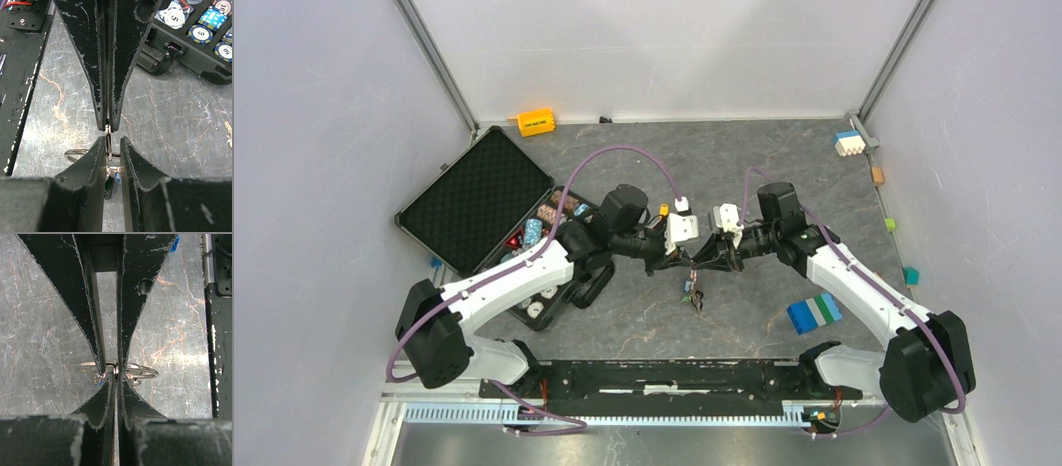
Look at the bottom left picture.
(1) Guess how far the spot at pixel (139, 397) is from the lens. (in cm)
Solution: About 9.8 centimetres from the camera.
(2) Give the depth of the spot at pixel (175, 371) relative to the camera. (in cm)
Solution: It's about 33.2 centimetres away.
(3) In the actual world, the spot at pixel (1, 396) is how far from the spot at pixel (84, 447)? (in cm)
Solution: It comes to 35.3 centimetres.
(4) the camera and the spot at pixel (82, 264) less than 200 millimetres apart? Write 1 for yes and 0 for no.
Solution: 1
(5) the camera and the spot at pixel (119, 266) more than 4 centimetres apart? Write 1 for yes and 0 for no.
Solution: 1
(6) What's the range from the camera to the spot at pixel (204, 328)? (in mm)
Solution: Close to 345 millimetres.
